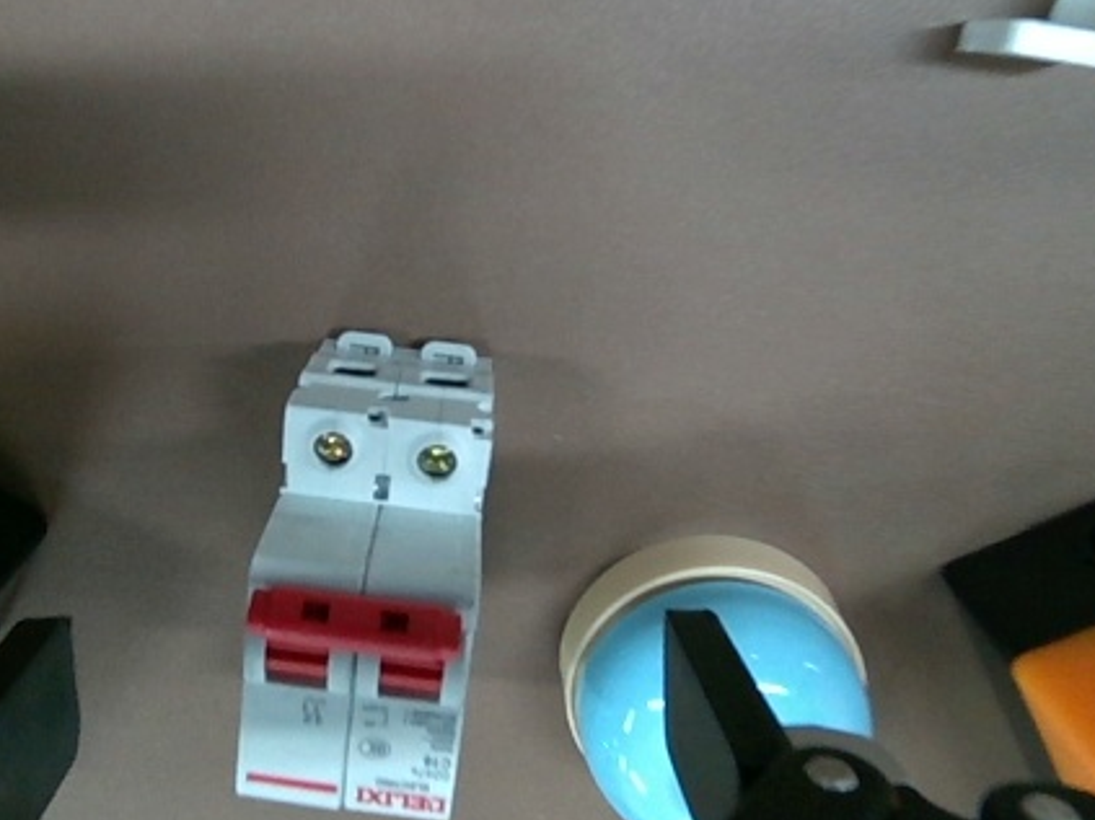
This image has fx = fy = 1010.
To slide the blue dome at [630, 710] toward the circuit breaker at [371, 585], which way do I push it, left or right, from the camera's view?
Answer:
left
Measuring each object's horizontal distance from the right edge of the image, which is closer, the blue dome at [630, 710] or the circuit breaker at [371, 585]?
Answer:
the blue dome
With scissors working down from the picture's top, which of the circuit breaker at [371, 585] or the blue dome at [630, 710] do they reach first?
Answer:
the circuit breaker
